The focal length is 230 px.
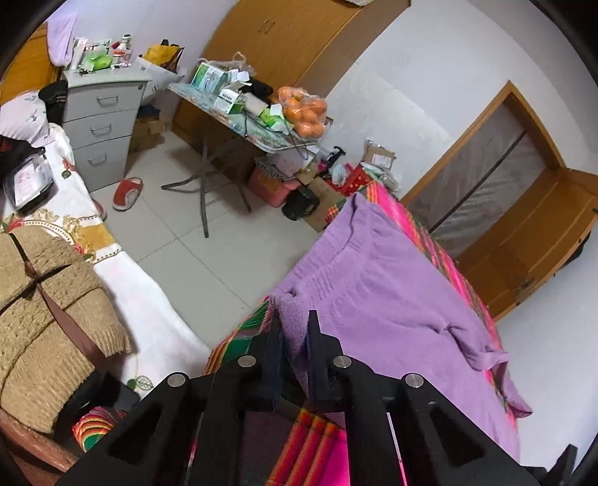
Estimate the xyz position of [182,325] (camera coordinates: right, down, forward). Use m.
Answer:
(-0.215, 0.129, 0.380)

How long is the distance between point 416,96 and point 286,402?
186.6 centimetres

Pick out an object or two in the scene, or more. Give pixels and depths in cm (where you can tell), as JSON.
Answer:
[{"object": "cluttered bench", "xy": [239, 123], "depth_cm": 67.9}, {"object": "bed", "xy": [56, 209]}]

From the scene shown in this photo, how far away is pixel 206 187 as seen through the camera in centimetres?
126.7

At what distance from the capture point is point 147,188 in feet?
3.27

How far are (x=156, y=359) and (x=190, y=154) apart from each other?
1494mm

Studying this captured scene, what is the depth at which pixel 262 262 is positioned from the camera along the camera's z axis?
1159 millimetres

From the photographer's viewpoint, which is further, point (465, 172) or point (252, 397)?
point (465, 172)

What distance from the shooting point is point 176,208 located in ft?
3.42

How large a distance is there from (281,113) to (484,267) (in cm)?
170.4

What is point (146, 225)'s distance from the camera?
88.1cm

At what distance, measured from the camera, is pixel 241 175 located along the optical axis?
1444 millimetres

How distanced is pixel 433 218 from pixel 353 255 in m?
2.02

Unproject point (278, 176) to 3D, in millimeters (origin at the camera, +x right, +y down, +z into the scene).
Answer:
(-119, -505, 1391)

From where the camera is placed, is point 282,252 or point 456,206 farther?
point 456,206

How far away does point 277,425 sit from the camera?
9.4cm

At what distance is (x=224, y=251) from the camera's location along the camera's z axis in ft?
3.49
